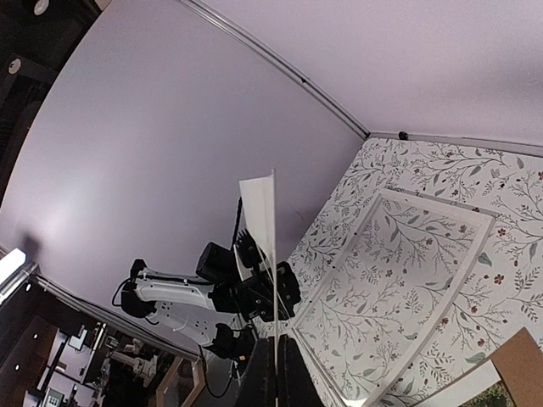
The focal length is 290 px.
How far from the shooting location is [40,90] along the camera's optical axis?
2210mm

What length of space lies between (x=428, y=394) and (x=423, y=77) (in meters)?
0.561

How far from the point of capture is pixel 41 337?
2976 mm

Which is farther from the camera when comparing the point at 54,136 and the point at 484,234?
the point at 54,136

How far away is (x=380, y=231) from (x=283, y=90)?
0.518m

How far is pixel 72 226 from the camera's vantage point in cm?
76.7

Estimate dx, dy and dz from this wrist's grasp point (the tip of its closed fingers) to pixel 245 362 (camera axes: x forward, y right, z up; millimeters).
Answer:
(650, -80, -409)

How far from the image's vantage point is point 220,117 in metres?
0.826

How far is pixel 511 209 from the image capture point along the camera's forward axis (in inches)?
14.65

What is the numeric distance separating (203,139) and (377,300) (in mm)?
639

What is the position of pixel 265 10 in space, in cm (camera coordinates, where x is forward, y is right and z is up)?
(60.1, -1.9, 46.8)

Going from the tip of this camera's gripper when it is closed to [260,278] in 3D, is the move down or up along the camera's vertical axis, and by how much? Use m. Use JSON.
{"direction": "down", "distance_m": 0.060}

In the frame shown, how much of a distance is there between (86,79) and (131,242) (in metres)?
0.527

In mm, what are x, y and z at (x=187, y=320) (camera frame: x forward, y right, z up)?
(670, -215, -299)

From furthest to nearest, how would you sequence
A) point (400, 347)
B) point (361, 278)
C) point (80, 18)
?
1. point (80, 18)
2. point (361, 278)
3. point (400, 347)

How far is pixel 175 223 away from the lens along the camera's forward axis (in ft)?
2.815

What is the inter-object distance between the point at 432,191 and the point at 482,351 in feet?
1.150

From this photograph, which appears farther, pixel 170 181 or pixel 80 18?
pixel 80 18

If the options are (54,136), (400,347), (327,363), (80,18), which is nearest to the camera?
(400,347)

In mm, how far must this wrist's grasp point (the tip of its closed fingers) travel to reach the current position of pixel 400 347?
446

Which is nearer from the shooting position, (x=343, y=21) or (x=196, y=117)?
(x=343, y=21)

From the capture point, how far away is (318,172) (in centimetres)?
94.5

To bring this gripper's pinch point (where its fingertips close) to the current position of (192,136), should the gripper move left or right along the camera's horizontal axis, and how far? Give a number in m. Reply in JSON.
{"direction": "left", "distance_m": 0.239}

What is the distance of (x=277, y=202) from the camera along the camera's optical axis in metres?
0.929

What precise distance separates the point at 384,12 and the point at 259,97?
51.2 centimetres

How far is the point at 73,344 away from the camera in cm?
316.5

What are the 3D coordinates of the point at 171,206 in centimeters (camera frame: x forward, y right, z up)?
(84.4, -30.7, -1.3)
